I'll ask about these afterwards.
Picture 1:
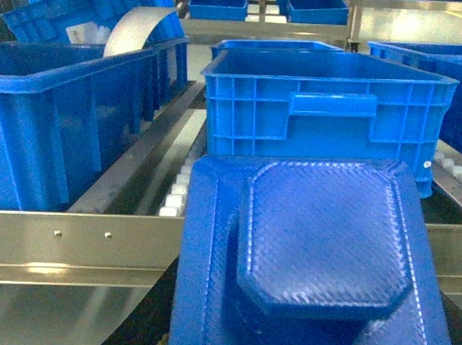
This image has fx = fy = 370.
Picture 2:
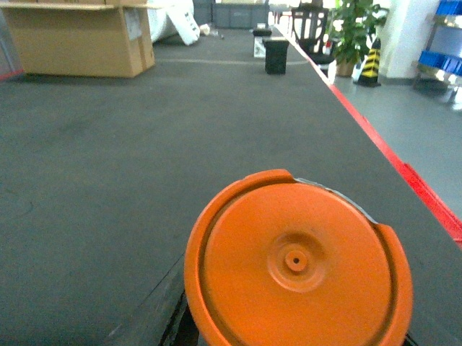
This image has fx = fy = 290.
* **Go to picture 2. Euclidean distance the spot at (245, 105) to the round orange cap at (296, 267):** 87.7 centimeters
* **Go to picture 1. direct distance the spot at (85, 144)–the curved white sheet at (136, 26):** 37.4 centimeters
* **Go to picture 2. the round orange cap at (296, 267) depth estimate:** 6.5 centimeters
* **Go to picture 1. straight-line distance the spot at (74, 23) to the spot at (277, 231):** 94.1 centimeters
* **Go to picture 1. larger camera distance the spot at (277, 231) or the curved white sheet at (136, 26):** the curved white sheet at (136, 26)
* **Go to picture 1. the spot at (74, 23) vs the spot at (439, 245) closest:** the spot at (439, 245)
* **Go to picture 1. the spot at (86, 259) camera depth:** 44.9 centimeters
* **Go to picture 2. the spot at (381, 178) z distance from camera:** 56.0 centimeters
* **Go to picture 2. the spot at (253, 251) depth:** 6.6 centimeters
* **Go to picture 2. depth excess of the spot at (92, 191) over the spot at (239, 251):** 43.7 centimeters
